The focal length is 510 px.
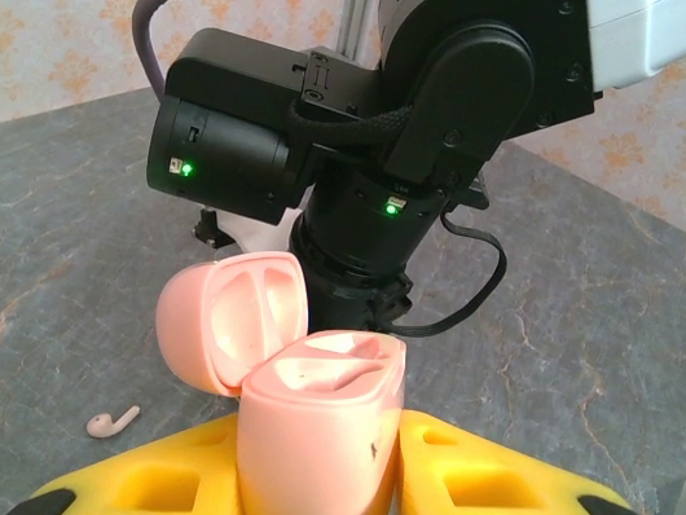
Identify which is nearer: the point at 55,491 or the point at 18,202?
the point at 55,491

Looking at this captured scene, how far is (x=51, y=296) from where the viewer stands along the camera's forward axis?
15.26 inches

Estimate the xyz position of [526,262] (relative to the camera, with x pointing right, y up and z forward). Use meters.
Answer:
(0.189, -0.005, 0.537)

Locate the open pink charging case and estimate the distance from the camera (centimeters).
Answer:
(317, 436), 6.5 centimeters

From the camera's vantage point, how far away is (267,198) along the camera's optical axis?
20.7 centimetres

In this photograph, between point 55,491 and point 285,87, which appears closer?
point 55,491

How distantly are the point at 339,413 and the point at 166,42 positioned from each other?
0.705 m

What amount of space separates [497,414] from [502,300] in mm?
128

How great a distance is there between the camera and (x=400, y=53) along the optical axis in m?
0.166

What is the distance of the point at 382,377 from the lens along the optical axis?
76mm

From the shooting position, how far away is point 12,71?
0.533 metres

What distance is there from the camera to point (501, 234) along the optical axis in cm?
56.4

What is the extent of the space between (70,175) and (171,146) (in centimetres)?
37.7

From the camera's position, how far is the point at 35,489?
0.287 meters

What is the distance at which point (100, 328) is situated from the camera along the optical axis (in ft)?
1.236

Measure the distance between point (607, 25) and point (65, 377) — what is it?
364 millimetres

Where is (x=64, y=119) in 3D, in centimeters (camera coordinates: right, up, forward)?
(-32.5, 16.0, 57.1)

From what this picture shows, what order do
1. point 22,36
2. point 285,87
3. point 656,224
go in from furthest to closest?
point 656,224, point 22,36, point 285,87
